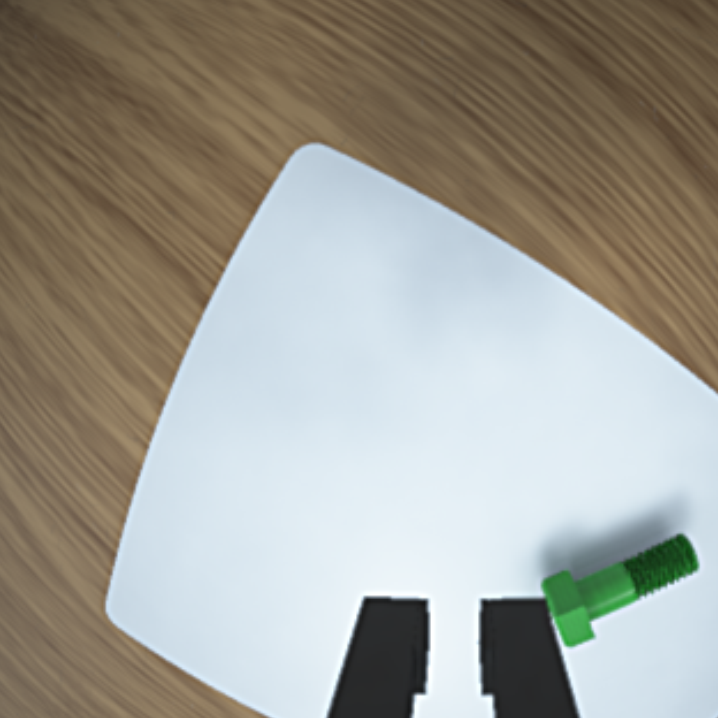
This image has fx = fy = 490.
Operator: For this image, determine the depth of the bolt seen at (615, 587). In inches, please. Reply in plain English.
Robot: About 6.2 in.
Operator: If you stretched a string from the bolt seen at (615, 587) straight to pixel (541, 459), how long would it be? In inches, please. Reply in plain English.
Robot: I'd say 2.4 in.
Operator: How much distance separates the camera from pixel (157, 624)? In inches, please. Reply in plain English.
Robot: Close to 8.7 in.
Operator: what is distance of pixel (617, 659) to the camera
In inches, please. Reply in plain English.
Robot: About 7.1 in from the camera.
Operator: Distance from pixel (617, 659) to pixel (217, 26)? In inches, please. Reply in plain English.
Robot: About 14.4 in.
